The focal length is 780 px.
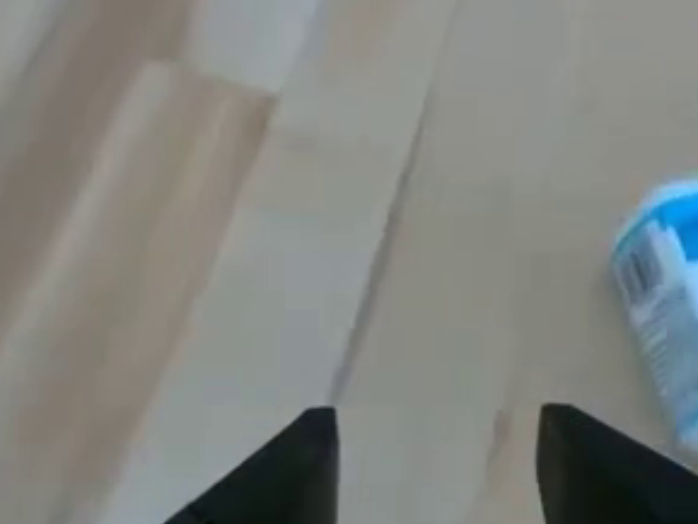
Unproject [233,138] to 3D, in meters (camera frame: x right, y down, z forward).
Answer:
(-0.035, -0.037, 0.238)

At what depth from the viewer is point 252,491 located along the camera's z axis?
0.253 ft

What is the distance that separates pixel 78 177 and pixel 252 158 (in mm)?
51

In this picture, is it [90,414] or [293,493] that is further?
[90,414]

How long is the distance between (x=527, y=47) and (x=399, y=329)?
108 mm

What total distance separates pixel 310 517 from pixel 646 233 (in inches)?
5.46

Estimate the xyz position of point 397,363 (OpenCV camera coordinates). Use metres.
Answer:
(0.013, 0.027, 0.207)

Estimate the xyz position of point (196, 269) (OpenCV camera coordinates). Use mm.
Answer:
(-42, 2, 218)

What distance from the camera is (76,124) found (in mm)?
239

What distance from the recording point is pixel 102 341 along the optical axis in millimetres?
208

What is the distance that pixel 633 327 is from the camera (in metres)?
0.212

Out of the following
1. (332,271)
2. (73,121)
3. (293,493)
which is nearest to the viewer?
(293,493)

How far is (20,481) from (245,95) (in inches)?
5.04

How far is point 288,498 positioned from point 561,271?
160mm

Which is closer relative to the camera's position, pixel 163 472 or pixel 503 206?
pixel 163 472

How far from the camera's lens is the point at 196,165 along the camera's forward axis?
9.18 inches

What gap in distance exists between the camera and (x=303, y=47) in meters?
0.254

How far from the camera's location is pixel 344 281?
217 millimetres

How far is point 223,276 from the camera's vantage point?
0.714 ft

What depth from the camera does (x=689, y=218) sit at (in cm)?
18.4

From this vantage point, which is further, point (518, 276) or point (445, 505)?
point (518, 276)

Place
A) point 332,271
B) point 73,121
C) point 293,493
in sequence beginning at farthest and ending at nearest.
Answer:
point 73,121 → point 332,271 → point 293,493

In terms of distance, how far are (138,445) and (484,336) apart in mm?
94
